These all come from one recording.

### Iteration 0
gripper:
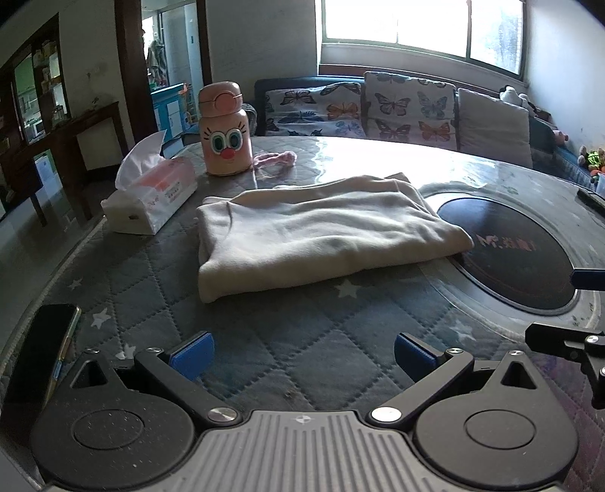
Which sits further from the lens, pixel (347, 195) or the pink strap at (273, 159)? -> the pink strap at (273, 159)
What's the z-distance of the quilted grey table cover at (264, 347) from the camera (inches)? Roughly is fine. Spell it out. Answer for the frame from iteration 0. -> eight inches

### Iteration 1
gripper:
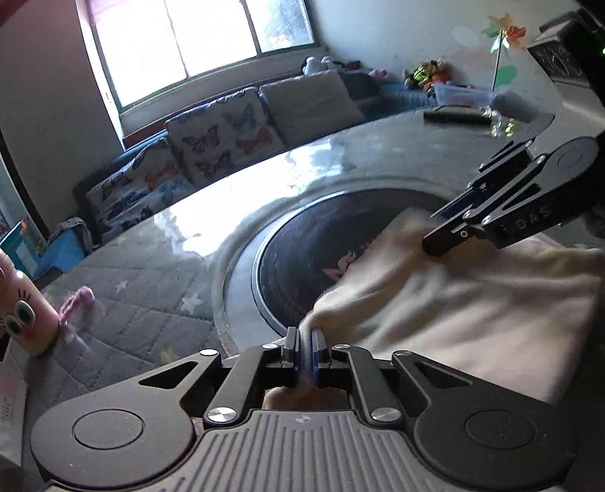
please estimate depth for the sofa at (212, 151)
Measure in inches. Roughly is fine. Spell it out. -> fifty-nine inches

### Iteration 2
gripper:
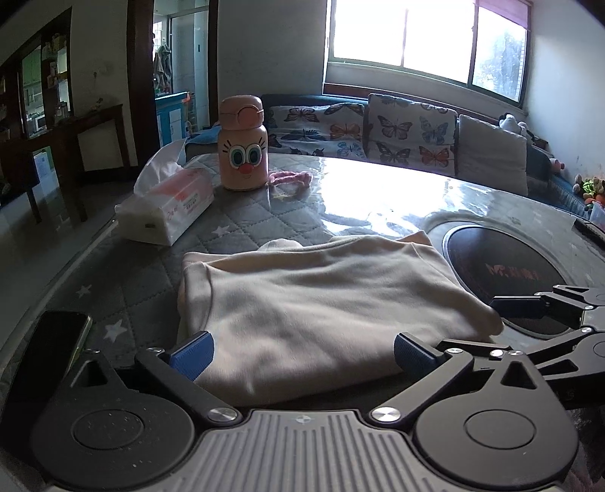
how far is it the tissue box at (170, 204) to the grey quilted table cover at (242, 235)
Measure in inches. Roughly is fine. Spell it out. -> four inches
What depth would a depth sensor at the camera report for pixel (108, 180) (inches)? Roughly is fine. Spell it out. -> eighty-eight inches
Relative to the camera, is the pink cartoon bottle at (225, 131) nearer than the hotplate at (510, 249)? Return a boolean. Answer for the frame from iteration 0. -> false
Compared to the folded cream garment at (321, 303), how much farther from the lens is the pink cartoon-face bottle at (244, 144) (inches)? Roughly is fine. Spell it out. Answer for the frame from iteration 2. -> six inches
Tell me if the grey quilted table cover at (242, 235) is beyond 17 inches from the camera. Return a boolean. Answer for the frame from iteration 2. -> false
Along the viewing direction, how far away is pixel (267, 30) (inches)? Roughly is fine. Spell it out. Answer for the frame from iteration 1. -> eighty inches
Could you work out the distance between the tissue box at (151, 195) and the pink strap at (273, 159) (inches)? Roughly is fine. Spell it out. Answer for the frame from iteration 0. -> eight inches
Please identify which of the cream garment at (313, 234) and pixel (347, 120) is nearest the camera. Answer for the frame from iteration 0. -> the cream garment at (313, 234)
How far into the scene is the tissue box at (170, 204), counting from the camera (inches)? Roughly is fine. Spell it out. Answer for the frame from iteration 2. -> twelve inches
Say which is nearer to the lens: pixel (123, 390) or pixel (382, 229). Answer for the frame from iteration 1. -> pixel (123, 390)
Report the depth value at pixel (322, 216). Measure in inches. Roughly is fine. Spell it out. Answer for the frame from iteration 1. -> twelve inches
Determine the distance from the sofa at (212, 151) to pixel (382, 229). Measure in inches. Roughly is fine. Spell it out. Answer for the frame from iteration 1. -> sixty inches
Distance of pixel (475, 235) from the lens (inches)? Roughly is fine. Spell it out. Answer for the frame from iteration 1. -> six inches
